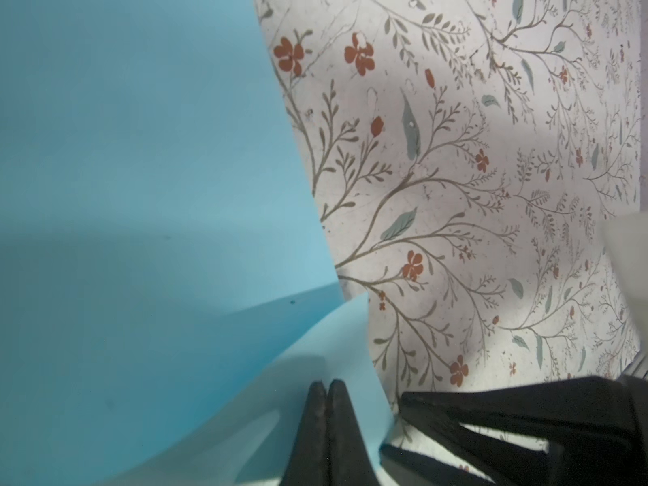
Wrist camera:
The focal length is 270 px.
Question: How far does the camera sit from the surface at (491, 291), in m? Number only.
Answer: 0.182

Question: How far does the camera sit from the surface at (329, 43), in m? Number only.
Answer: 0.111

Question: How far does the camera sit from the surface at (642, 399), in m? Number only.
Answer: 0.091

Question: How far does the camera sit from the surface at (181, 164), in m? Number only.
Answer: 0.081

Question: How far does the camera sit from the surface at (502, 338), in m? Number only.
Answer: 0.191

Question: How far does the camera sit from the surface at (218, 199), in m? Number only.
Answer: 0.087

